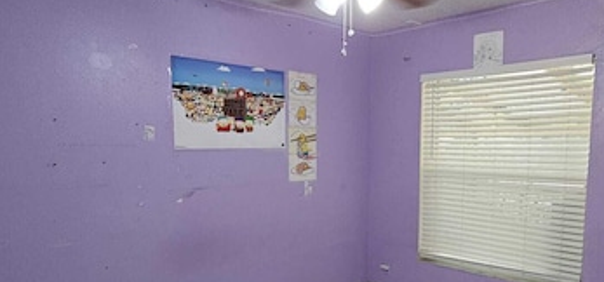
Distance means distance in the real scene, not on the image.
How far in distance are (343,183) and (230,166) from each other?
1.09 m

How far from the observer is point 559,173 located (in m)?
2.79

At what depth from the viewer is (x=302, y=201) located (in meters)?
3.54

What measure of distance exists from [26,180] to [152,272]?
0.85 meters

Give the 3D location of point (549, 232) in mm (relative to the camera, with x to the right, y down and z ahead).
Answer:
(1735, 637, 2841)

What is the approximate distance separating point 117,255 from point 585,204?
2.93m

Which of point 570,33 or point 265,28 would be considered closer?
point 570,33

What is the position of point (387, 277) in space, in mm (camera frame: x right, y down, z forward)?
(791, 1252, 3863)

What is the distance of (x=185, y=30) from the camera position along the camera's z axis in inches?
117

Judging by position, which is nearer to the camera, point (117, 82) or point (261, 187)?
point (117, 82)

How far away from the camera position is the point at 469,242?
130 inches

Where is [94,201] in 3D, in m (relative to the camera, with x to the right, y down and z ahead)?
(-1.13, 0.35, 2.62)

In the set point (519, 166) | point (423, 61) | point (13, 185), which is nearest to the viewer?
point (13, 185)

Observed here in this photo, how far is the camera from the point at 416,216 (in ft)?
11.9

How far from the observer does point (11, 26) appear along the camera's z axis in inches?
95.3

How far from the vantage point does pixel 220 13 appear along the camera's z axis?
3.11m

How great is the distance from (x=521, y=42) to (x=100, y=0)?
2.63 meters

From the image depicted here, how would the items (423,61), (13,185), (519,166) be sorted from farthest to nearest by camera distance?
(423,61)
(519,166)
(13,185)

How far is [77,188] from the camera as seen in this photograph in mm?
2567

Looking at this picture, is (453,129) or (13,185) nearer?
(13,185)

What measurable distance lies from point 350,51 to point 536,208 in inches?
77.8

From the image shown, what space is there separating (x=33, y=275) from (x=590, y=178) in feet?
10.8

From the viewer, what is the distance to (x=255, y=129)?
129 inches
